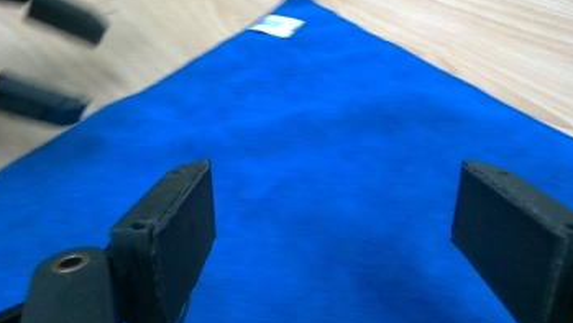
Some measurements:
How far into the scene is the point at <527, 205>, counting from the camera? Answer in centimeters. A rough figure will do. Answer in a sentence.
The distance between the lens and the point at <527, 205> is 7 cm.
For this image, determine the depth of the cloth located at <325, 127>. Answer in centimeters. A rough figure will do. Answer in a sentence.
In this image, the depth of the cloth located at <325, 127> is roughly 20 cm.
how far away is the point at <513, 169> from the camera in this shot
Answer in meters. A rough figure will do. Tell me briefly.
The point at <513, 169> is at a depth of 0.18 m.
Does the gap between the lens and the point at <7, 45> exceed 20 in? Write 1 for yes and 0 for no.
0
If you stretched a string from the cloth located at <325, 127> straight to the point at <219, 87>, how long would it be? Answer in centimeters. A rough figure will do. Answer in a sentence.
The real-world distance between the cloth located at <325, 127> and the point at <219, 87> is approximately 8 cm.
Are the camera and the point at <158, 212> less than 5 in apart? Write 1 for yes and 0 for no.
1
